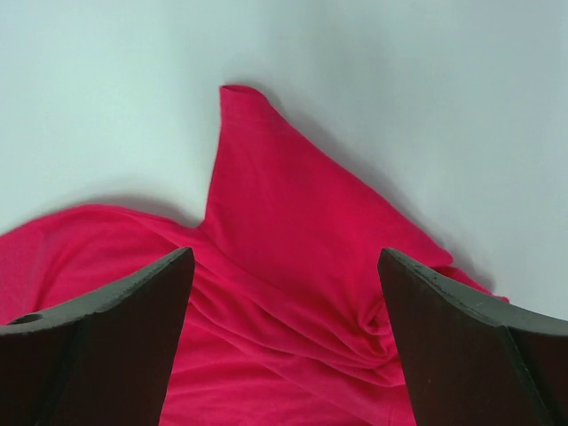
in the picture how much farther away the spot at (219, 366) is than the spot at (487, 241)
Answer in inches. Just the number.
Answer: 3.4
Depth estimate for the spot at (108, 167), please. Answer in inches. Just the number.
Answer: 11.7
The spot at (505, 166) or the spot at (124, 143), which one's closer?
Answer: spot at (505, 166)
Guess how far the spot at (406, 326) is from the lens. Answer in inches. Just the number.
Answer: 4.6
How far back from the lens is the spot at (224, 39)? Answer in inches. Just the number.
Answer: 9.4
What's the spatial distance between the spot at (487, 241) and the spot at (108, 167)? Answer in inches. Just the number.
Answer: 11.7
